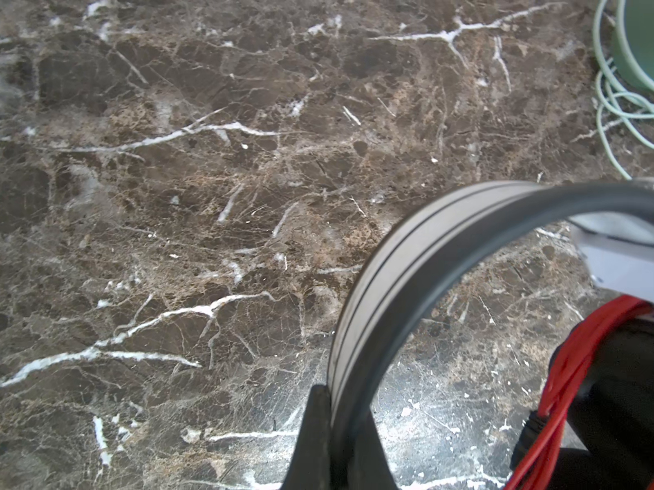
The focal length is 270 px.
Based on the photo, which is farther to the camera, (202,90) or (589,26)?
(589,26)

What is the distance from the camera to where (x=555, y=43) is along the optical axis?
34.9cm

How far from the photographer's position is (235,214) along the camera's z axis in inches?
10.77

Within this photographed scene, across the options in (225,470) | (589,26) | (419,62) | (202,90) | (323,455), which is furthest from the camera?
(589,26)

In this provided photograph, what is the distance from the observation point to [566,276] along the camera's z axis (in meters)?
0.312

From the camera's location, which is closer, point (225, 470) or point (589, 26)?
point (225, 470)

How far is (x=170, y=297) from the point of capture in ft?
0.847

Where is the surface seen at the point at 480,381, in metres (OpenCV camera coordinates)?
(0.163, 0.135, 0.286)

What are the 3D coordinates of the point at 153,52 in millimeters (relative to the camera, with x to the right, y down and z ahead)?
(-173, -180, 280)

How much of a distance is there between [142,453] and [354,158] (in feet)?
1.059

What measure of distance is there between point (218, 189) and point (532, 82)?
39.6 cm

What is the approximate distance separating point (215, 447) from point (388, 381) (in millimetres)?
169

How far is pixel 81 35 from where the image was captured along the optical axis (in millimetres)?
274

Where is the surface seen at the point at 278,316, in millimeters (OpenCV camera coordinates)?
(-47, 65, 268)

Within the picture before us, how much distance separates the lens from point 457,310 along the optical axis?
0.955 ft

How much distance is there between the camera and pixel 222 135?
0.280m

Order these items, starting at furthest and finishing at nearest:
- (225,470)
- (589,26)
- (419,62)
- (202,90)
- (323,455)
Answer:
(589,26) > (419,62) > (202,90) > (225,470) > (323,455)

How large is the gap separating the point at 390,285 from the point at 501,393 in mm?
311

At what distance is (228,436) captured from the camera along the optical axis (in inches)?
9.90

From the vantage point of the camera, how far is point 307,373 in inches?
10.46

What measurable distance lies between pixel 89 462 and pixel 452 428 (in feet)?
1.085

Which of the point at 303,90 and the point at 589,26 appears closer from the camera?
the point at 303,90

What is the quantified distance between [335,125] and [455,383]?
0.285m
